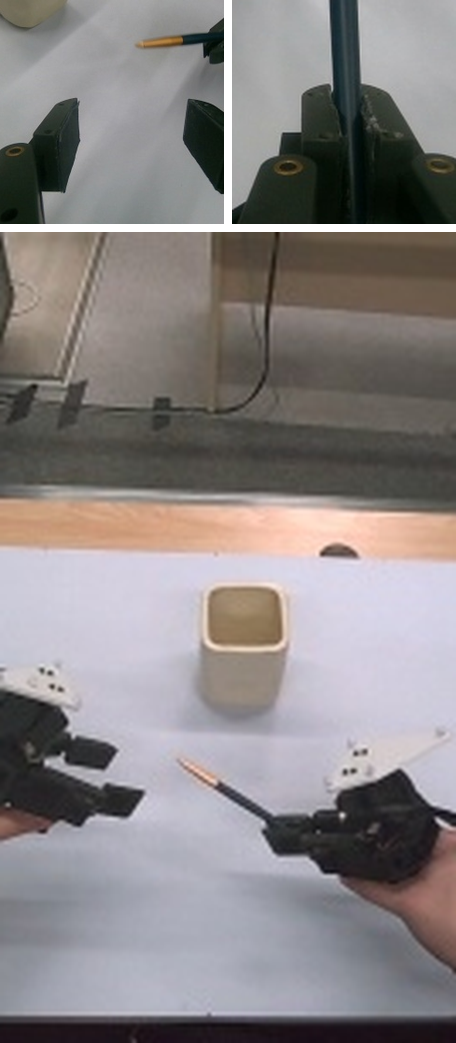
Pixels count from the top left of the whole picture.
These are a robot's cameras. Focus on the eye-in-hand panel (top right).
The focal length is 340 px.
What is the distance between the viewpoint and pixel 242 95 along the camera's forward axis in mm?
200

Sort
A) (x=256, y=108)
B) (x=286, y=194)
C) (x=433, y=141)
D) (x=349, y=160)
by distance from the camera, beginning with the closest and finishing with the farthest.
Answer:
1. (x=286, y=194)
2. (x=349, y=160)
3. (x=433, y=141)
4. (x=256, y=108)

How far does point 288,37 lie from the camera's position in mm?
213

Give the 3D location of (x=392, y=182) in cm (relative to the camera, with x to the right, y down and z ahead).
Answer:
(1.1, 1.7, 8.1)

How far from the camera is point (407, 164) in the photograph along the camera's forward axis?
0.257 ft

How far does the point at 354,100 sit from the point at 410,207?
0.118ft

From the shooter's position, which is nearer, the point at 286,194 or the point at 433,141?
the point at 286,194

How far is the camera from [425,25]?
19.6 centimetres

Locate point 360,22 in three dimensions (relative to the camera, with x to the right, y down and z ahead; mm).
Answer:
(9, -53, 207)

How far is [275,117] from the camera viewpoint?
0.187 m

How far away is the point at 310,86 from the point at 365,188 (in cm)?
11.3

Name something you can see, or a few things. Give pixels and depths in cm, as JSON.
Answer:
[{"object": "pen", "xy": [344, 30], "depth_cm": 9.1}]

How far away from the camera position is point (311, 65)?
0.199m

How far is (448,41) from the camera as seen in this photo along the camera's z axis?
18.8 cm

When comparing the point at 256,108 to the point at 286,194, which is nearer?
the point at 286,194

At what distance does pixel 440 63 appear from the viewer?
0.599 ft

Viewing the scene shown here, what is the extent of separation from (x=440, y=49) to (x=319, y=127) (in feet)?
0.398

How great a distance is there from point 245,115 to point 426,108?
9.9 cm
